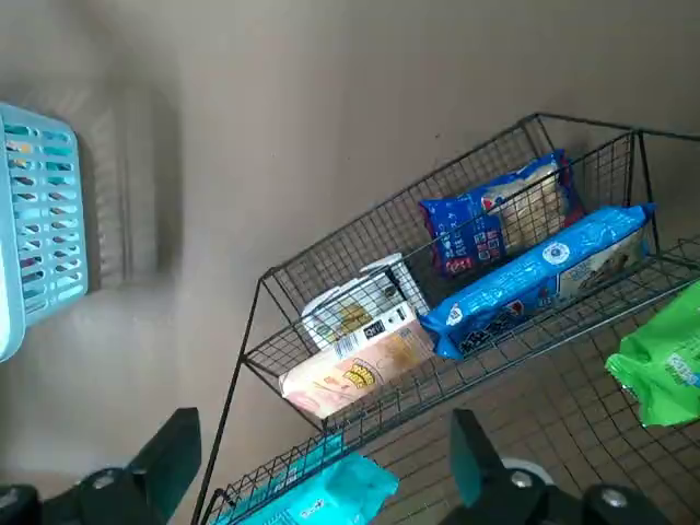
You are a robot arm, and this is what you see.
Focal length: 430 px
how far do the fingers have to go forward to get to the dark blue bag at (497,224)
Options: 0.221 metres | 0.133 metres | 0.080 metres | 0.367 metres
0.367 metres
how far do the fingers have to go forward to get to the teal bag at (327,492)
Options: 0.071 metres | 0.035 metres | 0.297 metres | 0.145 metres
0.071 metres
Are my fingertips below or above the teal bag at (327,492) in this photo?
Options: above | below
above
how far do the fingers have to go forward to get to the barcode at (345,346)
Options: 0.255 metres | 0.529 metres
0.255 metres
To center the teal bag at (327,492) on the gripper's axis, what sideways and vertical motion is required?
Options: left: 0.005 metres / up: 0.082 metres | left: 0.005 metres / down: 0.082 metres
left: 0.005 metres / down: 0.082 metres
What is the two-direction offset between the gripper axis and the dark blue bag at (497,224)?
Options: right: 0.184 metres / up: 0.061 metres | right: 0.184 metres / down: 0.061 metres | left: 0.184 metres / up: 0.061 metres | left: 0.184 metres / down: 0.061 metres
right: 0.184 metres / up: 0.061 metres
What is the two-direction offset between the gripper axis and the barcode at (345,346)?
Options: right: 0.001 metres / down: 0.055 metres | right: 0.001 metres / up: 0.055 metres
right: 0.001 metres / down: 0.055 metres
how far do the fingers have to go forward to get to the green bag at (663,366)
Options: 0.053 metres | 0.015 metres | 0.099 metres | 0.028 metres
0.053 metres
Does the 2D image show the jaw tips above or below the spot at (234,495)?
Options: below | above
above
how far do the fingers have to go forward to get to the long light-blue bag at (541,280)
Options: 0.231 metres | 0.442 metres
0.231 metres
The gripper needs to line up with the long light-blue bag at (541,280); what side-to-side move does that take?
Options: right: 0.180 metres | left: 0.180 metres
right: 0.180 metres
